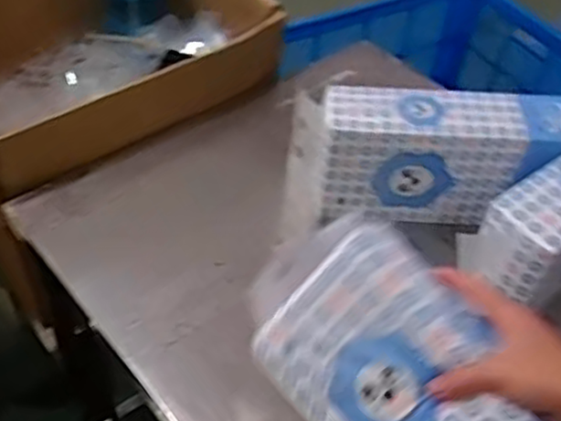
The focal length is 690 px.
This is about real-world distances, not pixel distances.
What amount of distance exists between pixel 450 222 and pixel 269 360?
0.477 m

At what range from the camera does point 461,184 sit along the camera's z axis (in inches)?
38.31

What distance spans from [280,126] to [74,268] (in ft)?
1.607

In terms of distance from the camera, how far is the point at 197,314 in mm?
868

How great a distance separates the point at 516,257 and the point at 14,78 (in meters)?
0.956

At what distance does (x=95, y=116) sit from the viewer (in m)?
1.027

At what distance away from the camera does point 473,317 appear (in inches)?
23.80

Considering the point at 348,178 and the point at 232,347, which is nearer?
the point at 232,347

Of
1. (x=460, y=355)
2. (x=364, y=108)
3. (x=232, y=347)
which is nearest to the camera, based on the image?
(x=460, y=355)

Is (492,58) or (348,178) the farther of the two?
(492,58)

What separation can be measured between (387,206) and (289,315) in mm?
410

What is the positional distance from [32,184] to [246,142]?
369 mm

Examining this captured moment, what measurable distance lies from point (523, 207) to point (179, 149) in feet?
1.789

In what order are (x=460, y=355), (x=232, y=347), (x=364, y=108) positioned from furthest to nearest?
(x=364, y=108) → (x=232, y=347) → (x=460, y=355)

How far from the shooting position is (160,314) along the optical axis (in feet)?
2.828

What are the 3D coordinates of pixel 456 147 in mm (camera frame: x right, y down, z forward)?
(226, -79, 931)

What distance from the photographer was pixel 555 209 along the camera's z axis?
0.827 metres

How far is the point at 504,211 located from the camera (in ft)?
2.694

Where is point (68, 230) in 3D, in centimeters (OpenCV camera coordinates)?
(-29.5, 2.9, 94.2)

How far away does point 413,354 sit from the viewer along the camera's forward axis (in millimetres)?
579

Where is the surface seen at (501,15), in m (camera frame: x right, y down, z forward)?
(0.774, -0.683, 2.599)

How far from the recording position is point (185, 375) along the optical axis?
80.0cm
